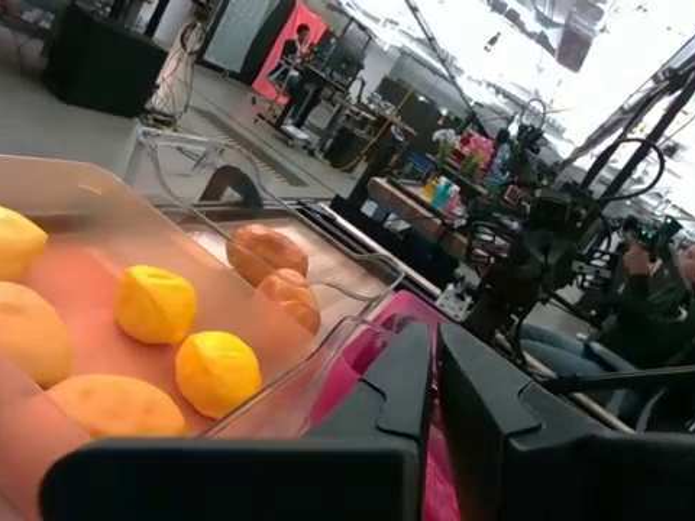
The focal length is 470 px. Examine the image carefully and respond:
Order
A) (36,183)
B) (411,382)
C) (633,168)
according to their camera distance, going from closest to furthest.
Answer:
1. (411,382)
2. (36,183)
3. (633,168)

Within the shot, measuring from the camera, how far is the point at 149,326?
342 mm

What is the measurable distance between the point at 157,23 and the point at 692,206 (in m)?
5.134

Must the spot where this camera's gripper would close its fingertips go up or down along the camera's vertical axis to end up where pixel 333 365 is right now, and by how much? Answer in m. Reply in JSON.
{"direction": "down", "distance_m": 0.059}

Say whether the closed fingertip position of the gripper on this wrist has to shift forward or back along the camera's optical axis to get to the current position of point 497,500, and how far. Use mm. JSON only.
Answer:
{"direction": "back", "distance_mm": 45}

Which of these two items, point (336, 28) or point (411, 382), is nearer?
point (411, 382)

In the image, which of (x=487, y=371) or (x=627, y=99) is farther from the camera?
(x=627, y=99)

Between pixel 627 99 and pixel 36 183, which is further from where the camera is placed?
pixel 627 99

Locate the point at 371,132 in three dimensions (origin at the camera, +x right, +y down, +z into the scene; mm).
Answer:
(287, -1474, 5410)

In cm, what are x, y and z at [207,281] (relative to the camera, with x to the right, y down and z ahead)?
(-11.2, 1.7, 39.2)

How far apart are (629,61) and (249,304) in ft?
16.686

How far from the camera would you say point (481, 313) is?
2.421 ft

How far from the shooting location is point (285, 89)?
5.650 meters

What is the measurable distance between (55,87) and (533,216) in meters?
3.528

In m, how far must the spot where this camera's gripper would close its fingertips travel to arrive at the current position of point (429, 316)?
0.476

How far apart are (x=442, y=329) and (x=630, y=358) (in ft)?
6.894

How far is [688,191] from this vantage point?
4383mm

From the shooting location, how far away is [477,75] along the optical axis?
16.236 ft

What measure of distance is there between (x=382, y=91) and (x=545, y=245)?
199.69 inches

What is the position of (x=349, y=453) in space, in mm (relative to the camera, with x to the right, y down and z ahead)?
(0, 14, 35)

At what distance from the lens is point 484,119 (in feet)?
16.407

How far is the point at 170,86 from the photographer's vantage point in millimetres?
4363

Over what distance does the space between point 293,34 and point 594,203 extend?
5.544 m

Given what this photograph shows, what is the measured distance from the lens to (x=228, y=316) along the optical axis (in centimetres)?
38.5

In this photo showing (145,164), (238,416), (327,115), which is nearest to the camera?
(238,416)

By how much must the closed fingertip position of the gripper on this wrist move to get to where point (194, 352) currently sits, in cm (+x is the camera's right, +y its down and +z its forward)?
(-12.0, 4.0, 20.9)

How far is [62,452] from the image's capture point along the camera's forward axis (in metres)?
0.196
